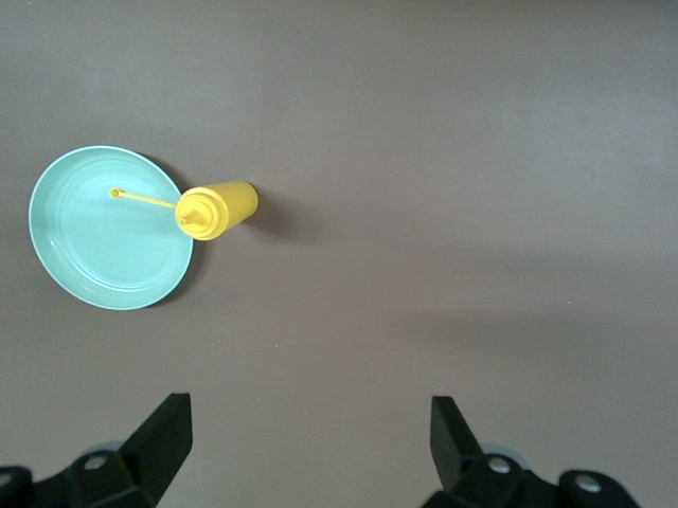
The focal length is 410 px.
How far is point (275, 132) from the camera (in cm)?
48.0
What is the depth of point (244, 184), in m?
0.467
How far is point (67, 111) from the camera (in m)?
0.481
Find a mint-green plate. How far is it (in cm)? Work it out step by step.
Location: (117, 253)
Endpoints: (87, 147), (130, 308)
Apparent span = √((130 − 87)² + (308 − 147)²) = 167 px
Physical span ≈ 19.6 cm
Depth = focal length × physical span / apparent span = 410 × 19.6 / 167 = 48.1 cm
